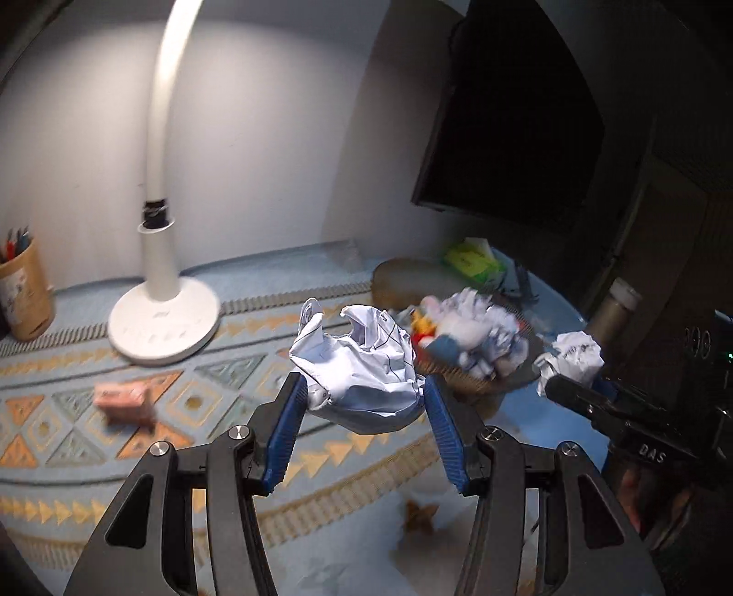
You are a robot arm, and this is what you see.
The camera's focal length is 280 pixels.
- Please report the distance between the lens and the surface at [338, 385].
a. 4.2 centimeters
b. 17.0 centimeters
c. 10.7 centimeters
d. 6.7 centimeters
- c. 10.7 centimeters
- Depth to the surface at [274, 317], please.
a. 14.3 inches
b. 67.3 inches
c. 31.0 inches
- a. 14.3 inches
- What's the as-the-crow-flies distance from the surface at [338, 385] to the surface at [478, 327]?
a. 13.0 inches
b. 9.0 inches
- b. 9.0 inches
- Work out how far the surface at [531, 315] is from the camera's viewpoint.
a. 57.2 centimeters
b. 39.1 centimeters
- a. 57.2 centimeters
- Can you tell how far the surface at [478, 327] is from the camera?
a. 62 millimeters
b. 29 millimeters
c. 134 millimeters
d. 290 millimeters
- d. 290 millimeters
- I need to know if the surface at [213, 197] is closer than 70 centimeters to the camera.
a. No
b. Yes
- b. Yes
